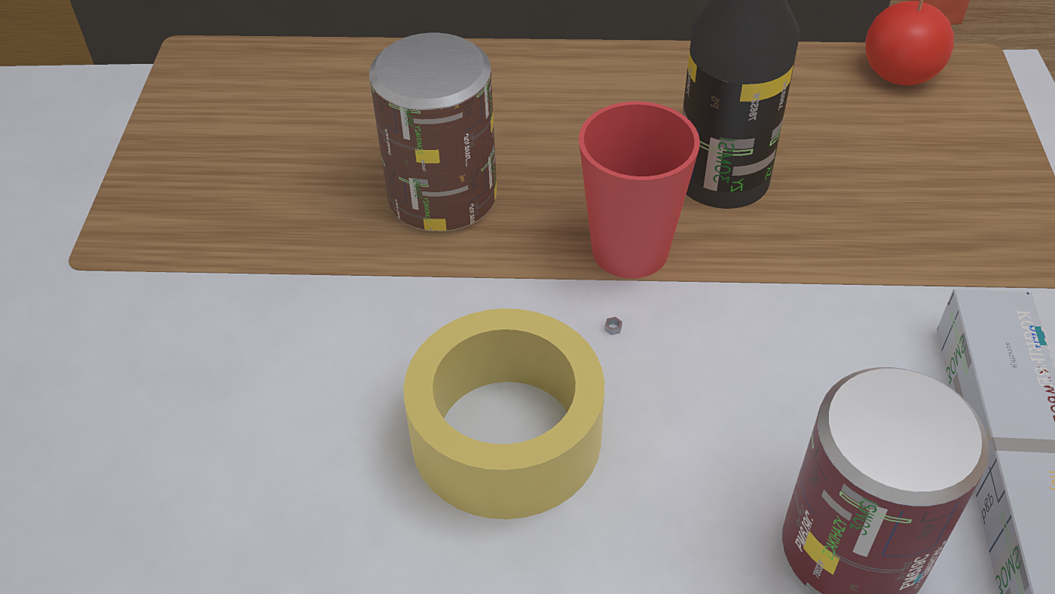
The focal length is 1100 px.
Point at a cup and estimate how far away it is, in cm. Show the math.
Pixel: (631, 203)
Endpoints: (602, 268), (650, 102)
Apparent size = √((650 - 602)² + (268 - 102)²) = 173 px
Actual size ≈ 10.6 cm
Depth = focal length × actual size / apparent size = 1100 × 10.6 / 173 = 67.4 cm
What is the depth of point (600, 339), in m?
0.665
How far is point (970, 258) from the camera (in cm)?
70.3
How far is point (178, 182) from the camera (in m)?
0.763
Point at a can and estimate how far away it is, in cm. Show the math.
Pixel: (435, 130)
Endpoints: (428, 33), (438, 232)
Apparent size = √((438 - 428)² + (232 - 33)²) = 199 px
Actual size ≈ 12.6 cm
Depth = focal length × actual size / apparent size = 1100 × 12.6 / 199 = 69.6 cm
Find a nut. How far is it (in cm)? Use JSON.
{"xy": [614, 322], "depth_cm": 67.1}
